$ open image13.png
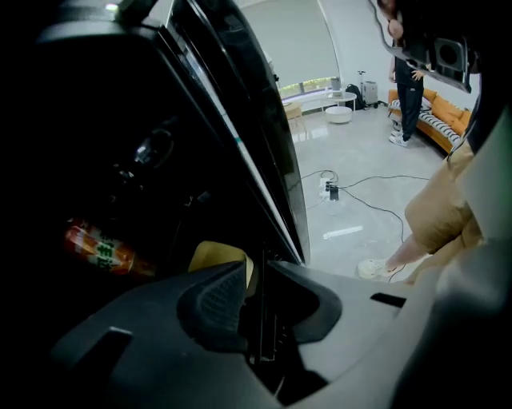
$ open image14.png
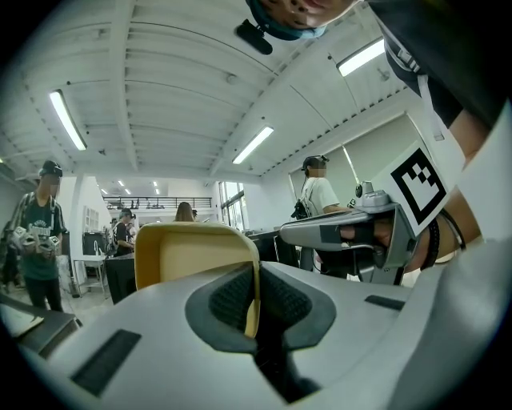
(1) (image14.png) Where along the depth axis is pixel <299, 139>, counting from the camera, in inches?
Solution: Its depth is about 118.4 inches.
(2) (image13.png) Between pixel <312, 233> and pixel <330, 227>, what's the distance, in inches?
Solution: Straight line: 6.8 inches.
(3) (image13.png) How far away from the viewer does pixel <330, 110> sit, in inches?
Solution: Pixel <330, 110> sits about 75.4 inches away.
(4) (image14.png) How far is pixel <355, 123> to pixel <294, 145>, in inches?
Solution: Looks like 68.6 inches.
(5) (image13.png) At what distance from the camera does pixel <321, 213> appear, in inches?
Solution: 43.6 inches from the camera.
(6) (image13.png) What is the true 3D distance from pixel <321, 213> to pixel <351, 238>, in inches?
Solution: My estimate is 14.6 inches.
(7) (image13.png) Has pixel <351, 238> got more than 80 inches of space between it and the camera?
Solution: no
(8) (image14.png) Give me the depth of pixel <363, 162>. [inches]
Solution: Depth: 90.9 inches.
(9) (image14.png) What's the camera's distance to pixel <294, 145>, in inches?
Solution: Looks like 126.3 inches.
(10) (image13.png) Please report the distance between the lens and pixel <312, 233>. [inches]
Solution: I'd say 40.9 inches.
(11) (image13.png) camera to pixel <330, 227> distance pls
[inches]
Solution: I'd say 39.2 inches.
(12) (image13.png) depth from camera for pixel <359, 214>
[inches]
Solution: Estimated at 36.4 inches.
